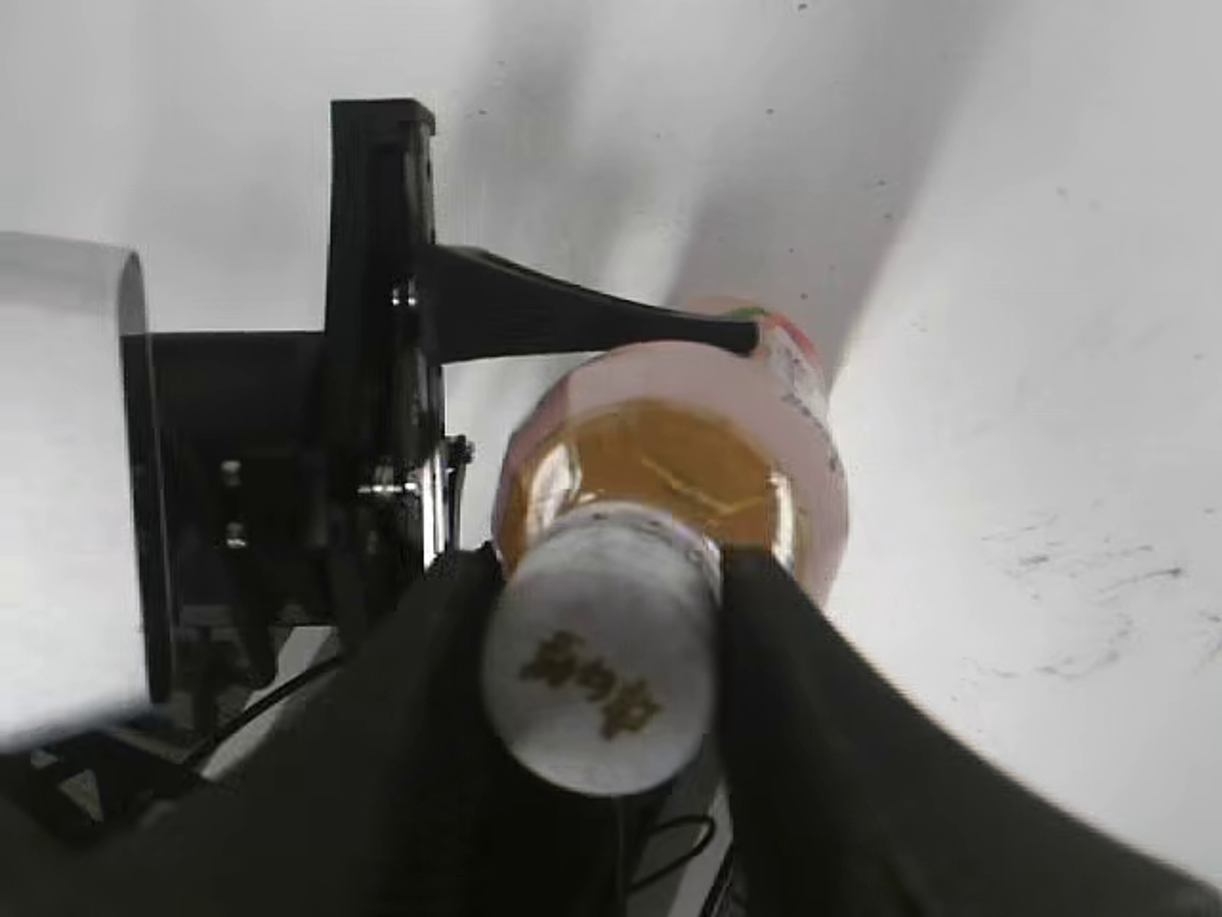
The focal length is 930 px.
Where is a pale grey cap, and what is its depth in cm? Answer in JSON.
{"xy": [600, 660], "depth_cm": 10.8}
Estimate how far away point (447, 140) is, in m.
0.322
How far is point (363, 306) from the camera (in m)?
0.195
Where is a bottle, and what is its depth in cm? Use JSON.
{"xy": [673, 449], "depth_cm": 14.4}
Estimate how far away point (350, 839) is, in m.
0.064
